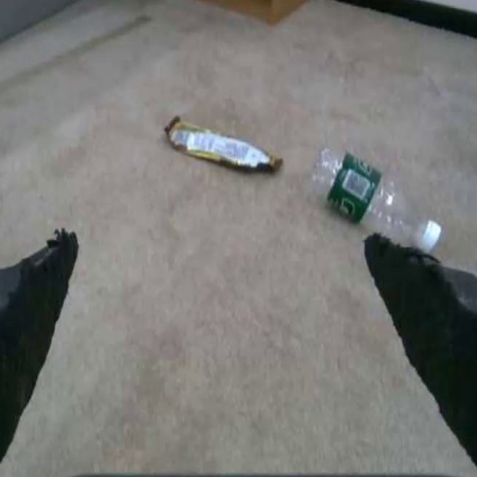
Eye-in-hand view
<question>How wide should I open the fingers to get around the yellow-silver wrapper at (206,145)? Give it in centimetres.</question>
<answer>4.6cm</answer>
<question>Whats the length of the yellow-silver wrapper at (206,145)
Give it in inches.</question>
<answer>8.1in</answer>
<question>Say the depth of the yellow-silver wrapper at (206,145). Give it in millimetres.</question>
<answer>607mm</answer>
